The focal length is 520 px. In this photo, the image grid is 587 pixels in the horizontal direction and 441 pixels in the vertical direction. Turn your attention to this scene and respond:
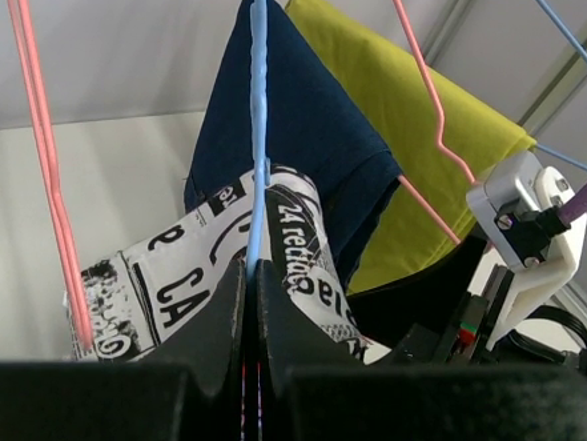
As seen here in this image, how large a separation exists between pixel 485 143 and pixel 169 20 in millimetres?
446

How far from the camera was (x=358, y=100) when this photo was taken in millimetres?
532

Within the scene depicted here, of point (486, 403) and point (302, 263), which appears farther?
point (302, 263)

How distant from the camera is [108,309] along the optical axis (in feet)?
1.205

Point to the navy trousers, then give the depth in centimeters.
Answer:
(293, 127), 44.8 centimeters

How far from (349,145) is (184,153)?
39.8cm

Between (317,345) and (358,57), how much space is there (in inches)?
18.66

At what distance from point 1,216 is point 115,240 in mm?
133

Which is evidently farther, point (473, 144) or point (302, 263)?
point (473, 144)

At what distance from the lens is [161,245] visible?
39.1 cm

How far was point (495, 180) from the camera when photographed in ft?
0.719

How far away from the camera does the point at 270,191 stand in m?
0.365

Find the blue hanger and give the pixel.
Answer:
(256, 87)

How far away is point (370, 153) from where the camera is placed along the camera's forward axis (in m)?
0.391

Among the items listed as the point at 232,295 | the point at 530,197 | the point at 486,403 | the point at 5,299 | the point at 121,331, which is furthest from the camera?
the point at 5,299

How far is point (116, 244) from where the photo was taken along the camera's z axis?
0.613 meters

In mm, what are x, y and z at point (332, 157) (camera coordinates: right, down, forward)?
(30, -50, 415)

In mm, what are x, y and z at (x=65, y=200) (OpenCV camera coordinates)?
(-283, -25, 627)

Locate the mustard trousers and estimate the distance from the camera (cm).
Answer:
[399, 113], 50.5 cm

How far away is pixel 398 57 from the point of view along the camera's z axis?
0.505 metres
